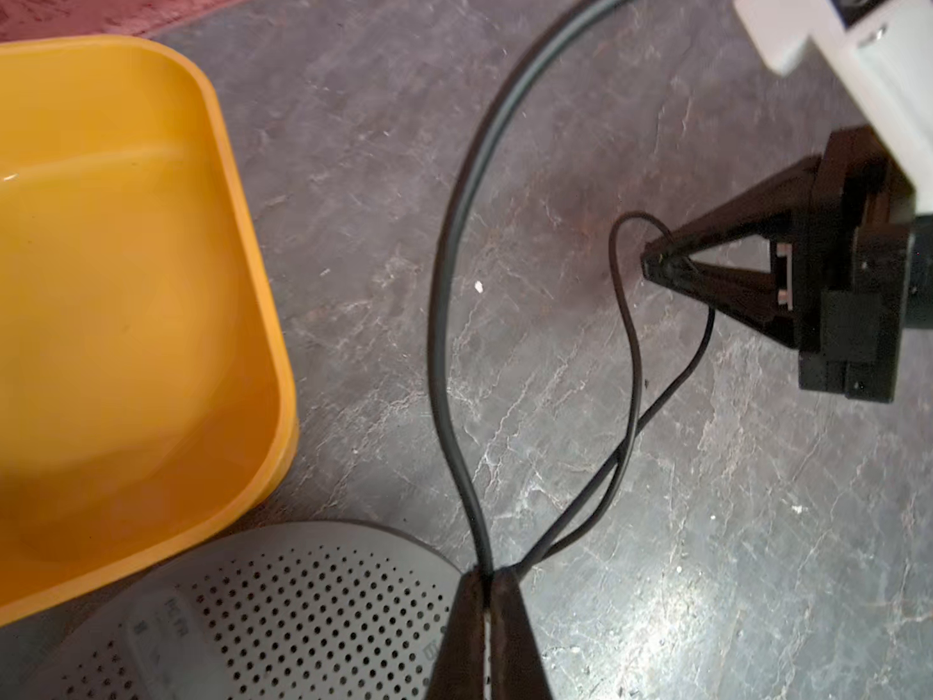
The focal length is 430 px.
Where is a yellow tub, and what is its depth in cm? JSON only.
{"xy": [87, 421], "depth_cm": 22.2}
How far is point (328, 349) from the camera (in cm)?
25.9
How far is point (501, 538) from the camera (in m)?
0.243
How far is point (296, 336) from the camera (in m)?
0.258
